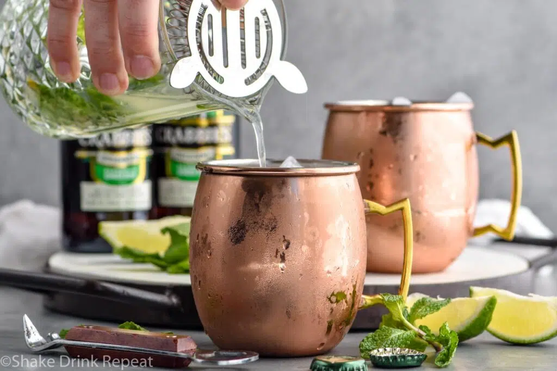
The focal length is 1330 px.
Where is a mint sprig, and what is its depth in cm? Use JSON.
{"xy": [171, 255], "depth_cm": 83.7}
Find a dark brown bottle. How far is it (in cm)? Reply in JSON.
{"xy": [104, 184], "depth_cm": 99.7}
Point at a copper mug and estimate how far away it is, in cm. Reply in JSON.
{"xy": [282, 255], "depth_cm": 66.6}
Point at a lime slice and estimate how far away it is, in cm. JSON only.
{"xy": [459, 315], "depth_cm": 72.7}
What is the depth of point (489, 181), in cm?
137.5
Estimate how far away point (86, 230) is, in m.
1.008
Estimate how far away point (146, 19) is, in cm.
68.8
